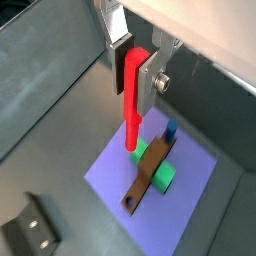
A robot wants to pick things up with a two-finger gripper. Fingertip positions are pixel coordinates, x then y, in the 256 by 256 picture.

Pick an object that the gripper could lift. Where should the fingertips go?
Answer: [[133, 164], [153, 186]]

